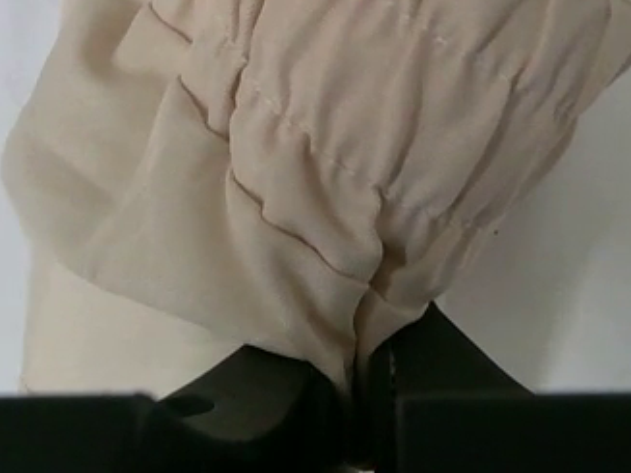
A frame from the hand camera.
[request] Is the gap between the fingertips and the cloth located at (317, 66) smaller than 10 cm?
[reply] Yes.
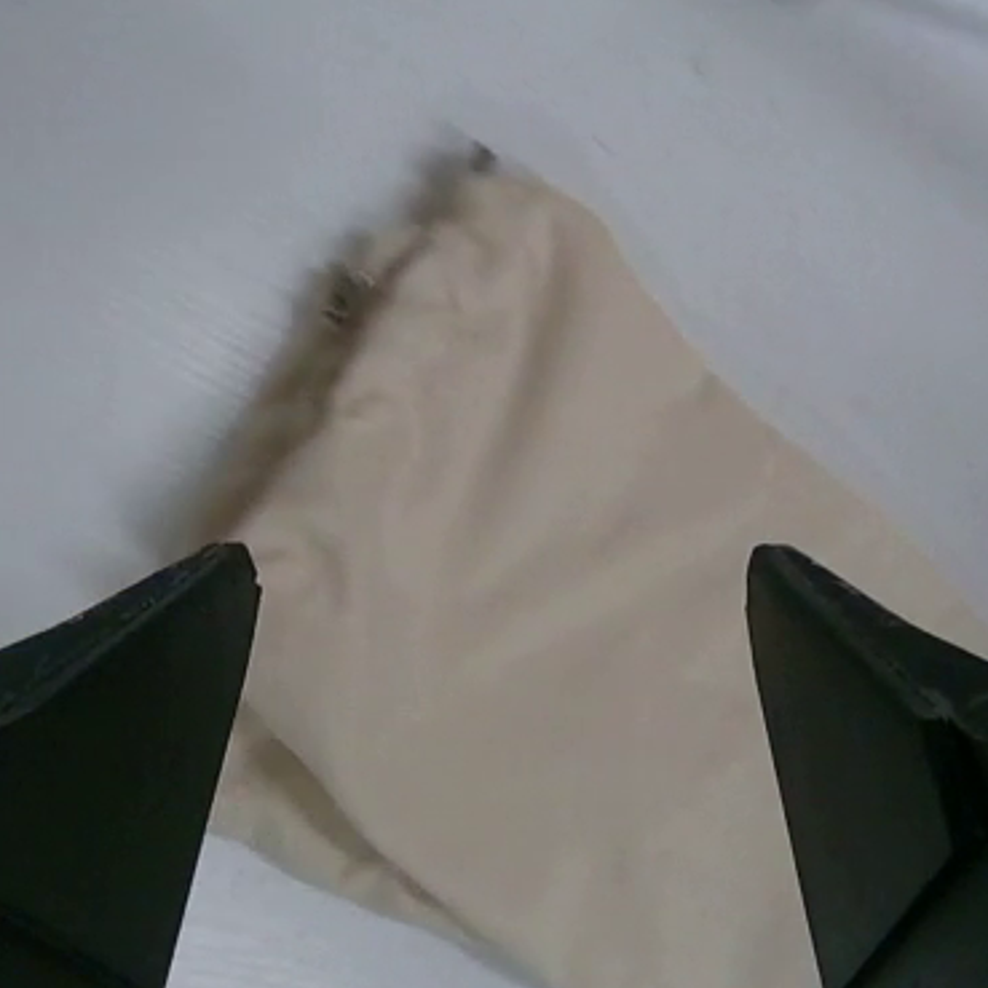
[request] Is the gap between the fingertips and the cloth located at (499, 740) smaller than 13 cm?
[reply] No.
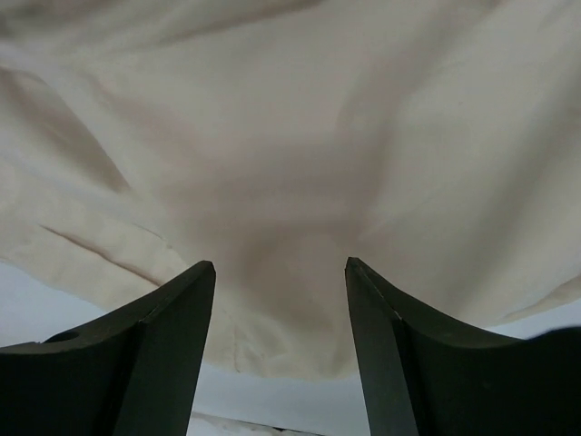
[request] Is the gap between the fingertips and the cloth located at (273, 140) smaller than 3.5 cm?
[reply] No.
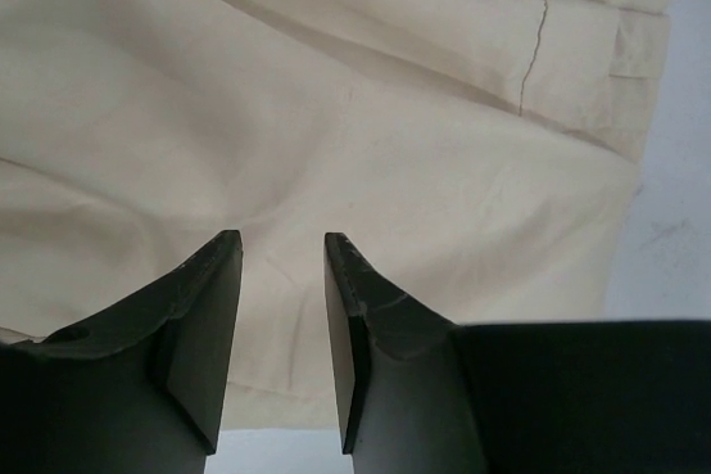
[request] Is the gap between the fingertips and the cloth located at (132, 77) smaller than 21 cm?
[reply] Yes.
